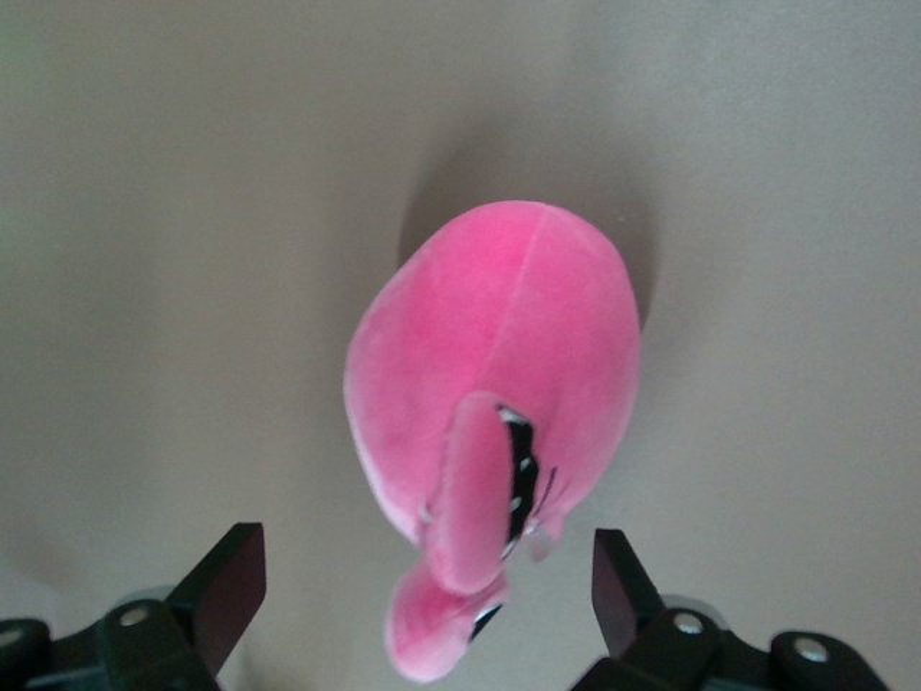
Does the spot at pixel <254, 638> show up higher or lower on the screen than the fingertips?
Lower.
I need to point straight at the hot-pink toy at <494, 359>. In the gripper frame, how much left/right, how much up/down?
Right 21mm, then up 56mm.
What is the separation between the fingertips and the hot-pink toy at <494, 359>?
72mm.
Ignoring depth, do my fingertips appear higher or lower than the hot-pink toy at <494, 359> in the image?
Lower.
